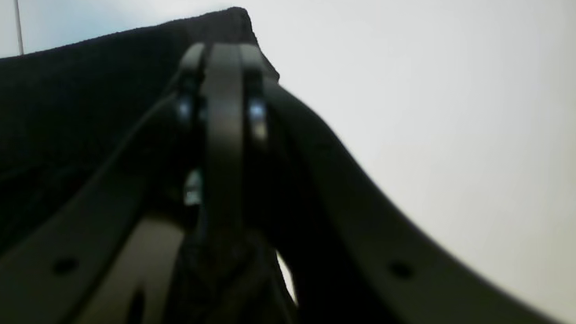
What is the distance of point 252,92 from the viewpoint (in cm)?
9.5

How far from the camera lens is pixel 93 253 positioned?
6.0cm

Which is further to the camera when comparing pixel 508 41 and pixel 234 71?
pixel 508 41

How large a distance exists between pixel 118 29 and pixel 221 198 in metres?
0.15

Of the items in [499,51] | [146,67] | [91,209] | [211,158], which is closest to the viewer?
[91,209]

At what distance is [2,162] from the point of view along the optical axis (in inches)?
7.23

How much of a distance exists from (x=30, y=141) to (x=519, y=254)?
242 millimetres

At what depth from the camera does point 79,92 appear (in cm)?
18.2

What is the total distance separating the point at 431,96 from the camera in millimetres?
230

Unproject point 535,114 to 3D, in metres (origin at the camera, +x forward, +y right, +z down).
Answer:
(0.240, 0.127, -0.026)

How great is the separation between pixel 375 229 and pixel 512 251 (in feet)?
0.64

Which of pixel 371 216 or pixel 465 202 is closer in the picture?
pixel 371 216

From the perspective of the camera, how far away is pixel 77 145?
0.18 metres

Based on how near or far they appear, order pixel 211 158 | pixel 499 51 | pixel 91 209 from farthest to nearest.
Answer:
pixel 499 51
pixel 211 158
pixel 91 209

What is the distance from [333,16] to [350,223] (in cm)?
17.7

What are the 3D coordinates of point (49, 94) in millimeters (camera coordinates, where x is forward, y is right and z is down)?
(185, -111, -31)

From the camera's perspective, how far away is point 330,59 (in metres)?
0.22

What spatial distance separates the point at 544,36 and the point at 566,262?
0.12 m

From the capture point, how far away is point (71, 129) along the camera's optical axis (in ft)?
0.59

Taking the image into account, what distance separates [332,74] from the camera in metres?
0.22

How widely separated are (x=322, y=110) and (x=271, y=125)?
129 millimetres

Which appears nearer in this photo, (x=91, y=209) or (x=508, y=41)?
(x=91, y=209)

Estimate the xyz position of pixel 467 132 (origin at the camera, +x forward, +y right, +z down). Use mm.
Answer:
(233, 90, -16)
